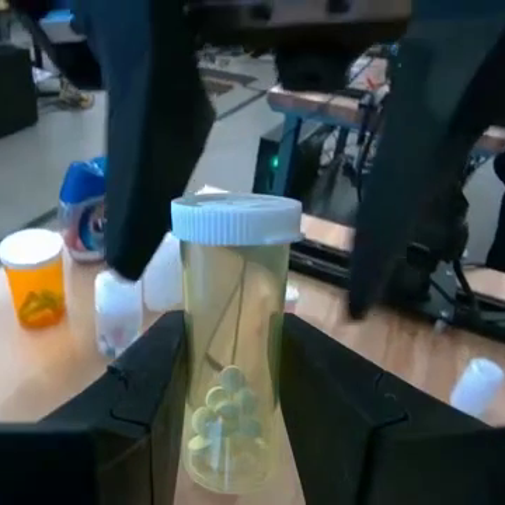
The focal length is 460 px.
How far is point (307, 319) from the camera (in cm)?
61.0
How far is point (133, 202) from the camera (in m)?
0.105
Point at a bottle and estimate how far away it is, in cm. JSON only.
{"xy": [83, 191], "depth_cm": 39.0}
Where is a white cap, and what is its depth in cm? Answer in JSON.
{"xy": [219, 218], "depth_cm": 8.8}
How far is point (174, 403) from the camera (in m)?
0.075
